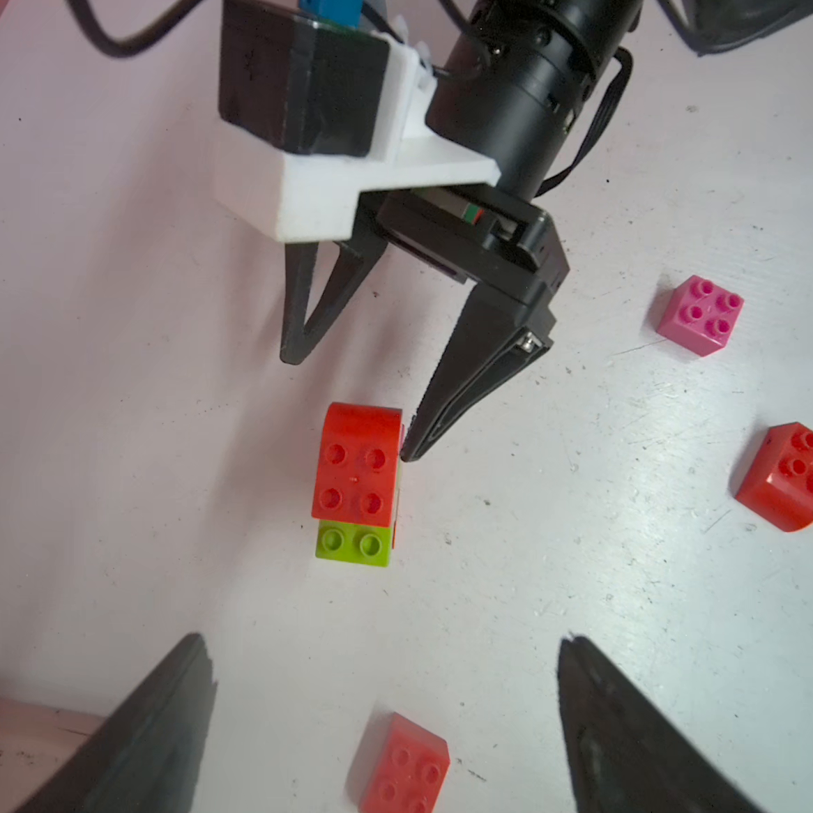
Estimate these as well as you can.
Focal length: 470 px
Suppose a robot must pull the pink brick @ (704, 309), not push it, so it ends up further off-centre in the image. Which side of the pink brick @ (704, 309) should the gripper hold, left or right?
Right
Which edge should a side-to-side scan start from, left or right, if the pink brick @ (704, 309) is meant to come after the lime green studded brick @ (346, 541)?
Left
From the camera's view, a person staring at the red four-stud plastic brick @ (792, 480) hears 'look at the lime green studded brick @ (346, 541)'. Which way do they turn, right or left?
Left
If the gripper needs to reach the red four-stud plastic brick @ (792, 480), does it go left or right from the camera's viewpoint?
Right
